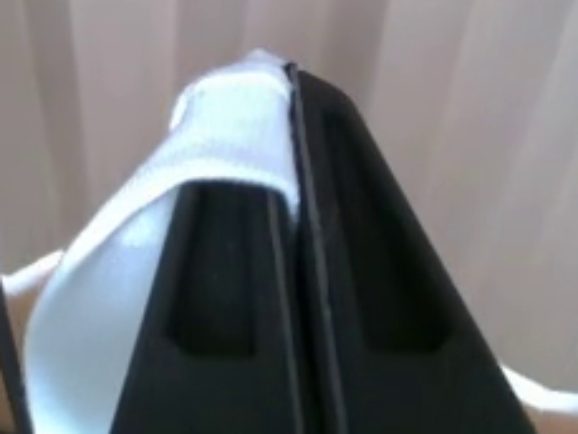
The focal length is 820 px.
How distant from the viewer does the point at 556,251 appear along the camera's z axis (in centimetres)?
116.8

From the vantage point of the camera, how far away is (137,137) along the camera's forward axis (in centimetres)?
117.4

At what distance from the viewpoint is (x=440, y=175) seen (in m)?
1.093

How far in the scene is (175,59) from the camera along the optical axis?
42.47 inches

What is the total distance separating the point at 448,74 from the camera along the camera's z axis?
0.967 meters

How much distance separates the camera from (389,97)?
1.005 meters

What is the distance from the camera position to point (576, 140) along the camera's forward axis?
3.315 feet

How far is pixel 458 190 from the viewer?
1.108m

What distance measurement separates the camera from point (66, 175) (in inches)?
49.18
